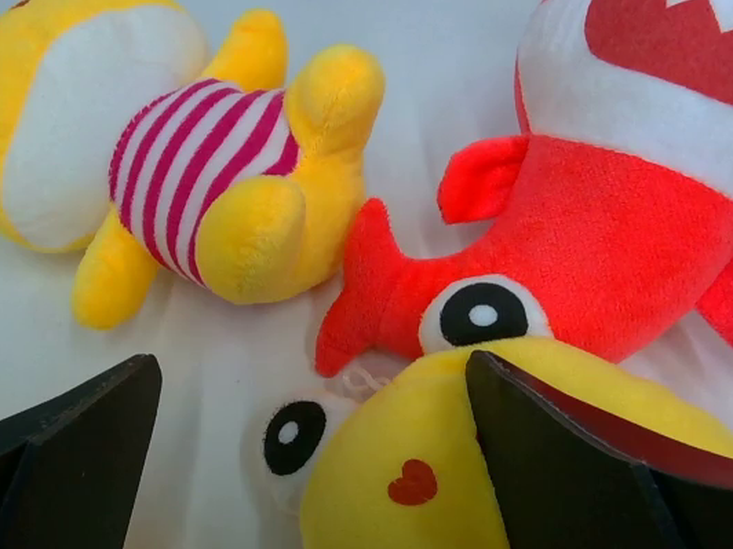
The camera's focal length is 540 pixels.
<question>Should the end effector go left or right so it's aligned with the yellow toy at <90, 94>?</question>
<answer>left</answer>
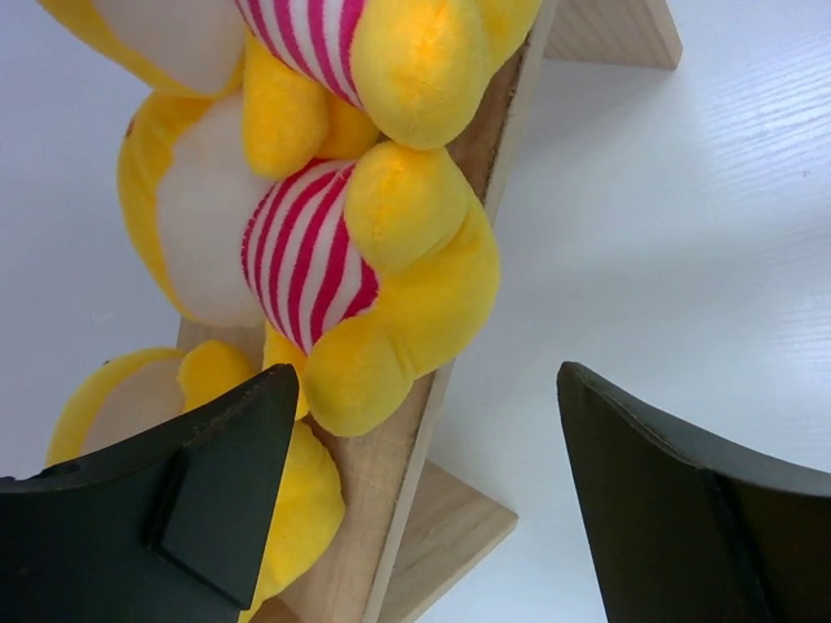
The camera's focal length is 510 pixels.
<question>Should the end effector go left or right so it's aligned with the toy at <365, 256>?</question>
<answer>left</answer>
